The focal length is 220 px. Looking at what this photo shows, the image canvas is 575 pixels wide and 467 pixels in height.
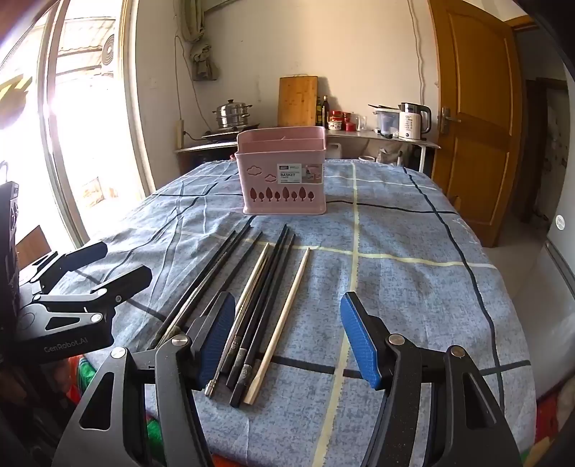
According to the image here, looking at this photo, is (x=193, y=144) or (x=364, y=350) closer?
(x=364, y=350)

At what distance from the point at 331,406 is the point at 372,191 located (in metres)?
0.409

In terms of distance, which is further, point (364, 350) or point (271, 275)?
point (271, 275)

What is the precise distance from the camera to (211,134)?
136.1 centimetres

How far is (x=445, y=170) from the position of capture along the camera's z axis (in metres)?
1.137

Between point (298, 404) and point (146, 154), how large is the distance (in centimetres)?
164.5

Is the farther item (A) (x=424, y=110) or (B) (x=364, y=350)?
(A) (x=424, y=110)

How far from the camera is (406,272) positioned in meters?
0.232

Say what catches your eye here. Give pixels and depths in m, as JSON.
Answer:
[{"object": "pink utensil basket", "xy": [284, 180], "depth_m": 0.346}, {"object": "table", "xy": [413, 287], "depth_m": 0.212}, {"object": "kettle", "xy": [412, 122], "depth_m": 0.985}]

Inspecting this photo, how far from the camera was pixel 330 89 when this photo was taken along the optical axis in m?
1.371

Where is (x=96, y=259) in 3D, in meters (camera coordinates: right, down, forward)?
(-0.201, 0.019, 0.170)

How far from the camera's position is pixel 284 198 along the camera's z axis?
1.204ft

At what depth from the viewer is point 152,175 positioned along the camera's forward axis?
1.328 m

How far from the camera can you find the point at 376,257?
0.851ft

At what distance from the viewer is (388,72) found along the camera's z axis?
3.781 feet

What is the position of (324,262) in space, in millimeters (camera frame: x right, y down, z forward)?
(46, 25, 258)

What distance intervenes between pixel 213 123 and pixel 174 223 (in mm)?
1748

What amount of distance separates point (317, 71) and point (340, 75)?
0.180m
